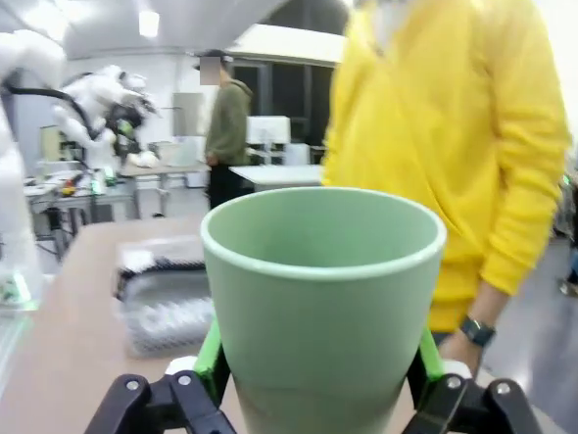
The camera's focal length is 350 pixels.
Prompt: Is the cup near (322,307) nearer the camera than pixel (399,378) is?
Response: Yes

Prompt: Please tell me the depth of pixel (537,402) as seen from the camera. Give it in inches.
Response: Roughly 47.0 inches.

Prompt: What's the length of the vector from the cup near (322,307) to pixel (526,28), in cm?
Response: approx 54.4 centimeters

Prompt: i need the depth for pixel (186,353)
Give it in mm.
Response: Approximately 452 millimeters.

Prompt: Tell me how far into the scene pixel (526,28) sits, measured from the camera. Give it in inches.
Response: The camera is 14.9 inches from pixel (526,28).

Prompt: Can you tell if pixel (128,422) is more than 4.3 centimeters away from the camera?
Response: Yes

